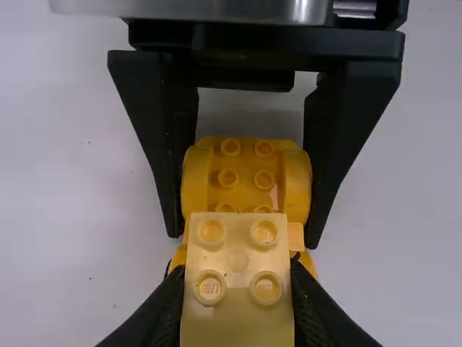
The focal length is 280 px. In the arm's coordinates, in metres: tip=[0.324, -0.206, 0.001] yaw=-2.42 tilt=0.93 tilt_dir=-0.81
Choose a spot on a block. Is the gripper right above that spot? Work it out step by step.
Block: at (237, 314)
Where the gripper would land: (238, 278)
Error right in the picture: about 0.001 m
Error up in the picture: about -0.011 m
Picture right, in the arm's axes = (cos(yaw), sin(yaw)) = (cos(-2.42), sin(-2.42)) = (-0.751, -0.661)
Picture up, in the arm's axes = (-sin(yaw), cos(yaw)) = (0.661, -0.751)
Move = error right * picture right + error up * picture up = 0.001 * (-0.751, -0.661) + (-0.011) * (0.661, -0.751) = (-0.008, 0.008) m
New position = tip + move = (0.324, -0.206) + (-0.008, 0.008) = (0.316, -0.198) m
Distance to move = sqrt((-0.008)^2 + 0.008^2) = 0.011 m
Lined up (within 0.02 m)? 0.011 < 0.02, so yes
